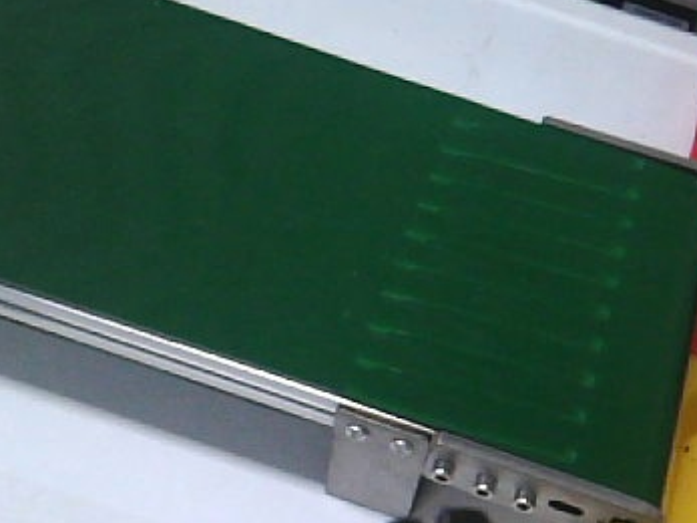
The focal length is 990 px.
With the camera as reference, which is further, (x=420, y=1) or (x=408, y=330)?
(x=420, y=1)

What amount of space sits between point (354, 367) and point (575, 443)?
0.253 feet

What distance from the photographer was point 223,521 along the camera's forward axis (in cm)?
36.7

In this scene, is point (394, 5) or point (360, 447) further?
point (394, 5)

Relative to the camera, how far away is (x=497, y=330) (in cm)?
34.1

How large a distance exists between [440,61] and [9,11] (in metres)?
0.209

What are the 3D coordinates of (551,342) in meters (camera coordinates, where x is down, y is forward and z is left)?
(0.028, 0.339, -0.071)

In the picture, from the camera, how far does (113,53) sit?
0.406 metres

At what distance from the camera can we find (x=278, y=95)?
398 millimetres

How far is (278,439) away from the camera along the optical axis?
387 millimetres

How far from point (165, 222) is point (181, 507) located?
0.106 m

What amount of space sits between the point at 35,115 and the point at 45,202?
4.2cm

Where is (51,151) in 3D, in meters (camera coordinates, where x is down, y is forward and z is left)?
(-0.039, 0.374, 0.107)

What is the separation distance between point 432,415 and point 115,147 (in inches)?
6.15

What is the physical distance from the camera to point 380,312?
0.342 meters

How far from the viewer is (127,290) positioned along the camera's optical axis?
34.1 cm

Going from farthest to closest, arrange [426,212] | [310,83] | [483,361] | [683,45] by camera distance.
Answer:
[683,45] → [310,83] → [426,212] → [483,361]

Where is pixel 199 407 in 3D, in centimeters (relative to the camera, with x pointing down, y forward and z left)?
(5.8, 39.5, 5.9)

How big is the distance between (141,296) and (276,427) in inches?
3.22

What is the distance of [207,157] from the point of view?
1.239 feet

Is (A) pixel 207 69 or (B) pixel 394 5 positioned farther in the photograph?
(B) pixel 394 5

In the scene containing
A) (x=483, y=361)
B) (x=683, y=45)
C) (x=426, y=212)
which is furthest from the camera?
(x=683, y=45)

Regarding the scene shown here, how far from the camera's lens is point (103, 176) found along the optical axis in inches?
14.54
